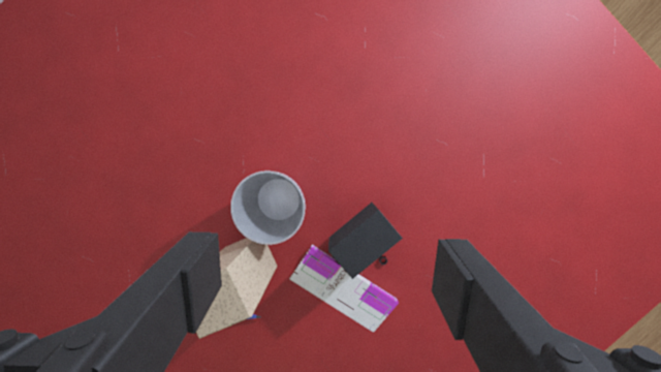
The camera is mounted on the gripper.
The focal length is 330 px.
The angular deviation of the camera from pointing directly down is 5 deg.
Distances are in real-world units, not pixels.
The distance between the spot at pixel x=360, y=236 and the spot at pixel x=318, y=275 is 9.6 centimetres.
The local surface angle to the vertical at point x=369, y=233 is 90 deg.
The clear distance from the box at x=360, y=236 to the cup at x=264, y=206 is 4.0 centimetres.
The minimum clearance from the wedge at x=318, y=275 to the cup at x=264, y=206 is 4.1 centimetres.
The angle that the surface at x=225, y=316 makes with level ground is 0 deg.
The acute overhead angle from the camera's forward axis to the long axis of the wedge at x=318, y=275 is 60 deg.
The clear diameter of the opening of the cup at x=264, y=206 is 7.0 centimetres.
